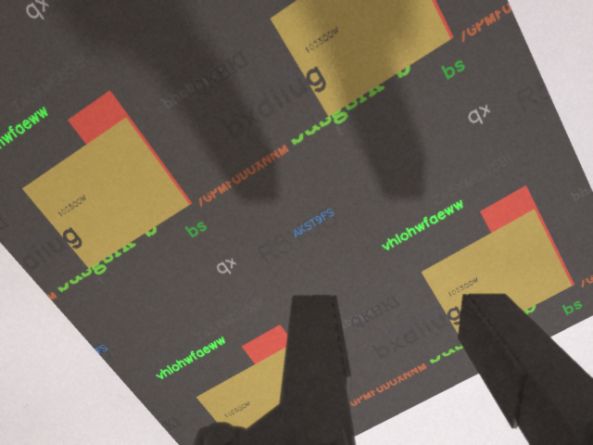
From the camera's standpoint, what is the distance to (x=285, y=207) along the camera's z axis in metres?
0.143

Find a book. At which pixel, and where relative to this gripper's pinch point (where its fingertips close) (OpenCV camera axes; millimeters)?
(284,189), offset (-29, -33, 22)

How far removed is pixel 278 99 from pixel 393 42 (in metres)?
0.034

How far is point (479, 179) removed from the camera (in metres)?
0.141

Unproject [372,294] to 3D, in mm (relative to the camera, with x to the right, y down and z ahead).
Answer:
(24, 23, 153)

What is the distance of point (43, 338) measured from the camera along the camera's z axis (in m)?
0.181

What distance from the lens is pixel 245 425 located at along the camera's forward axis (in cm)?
16.8

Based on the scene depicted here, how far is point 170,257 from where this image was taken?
148 mm

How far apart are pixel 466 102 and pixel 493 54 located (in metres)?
0.014

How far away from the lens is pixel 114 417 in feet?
0.631

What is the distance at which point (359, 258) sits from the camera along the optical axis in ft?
0.488

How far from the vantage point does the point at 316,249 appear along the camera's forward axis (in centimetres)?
14.8

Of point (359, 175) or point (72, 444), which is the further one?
point (72, 444)

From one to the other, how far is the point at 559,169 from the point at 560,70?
3.6 cm

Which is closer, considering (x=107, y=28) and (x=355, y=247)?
(x=107, y=28)

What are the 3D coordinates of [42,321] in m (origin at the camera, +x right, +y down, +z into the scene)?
(-0.094, 0.037, 0.178)

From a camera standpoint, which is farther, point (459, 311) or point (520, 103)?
point (459, 311)

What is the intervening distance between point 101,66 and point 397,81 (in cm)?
8.0
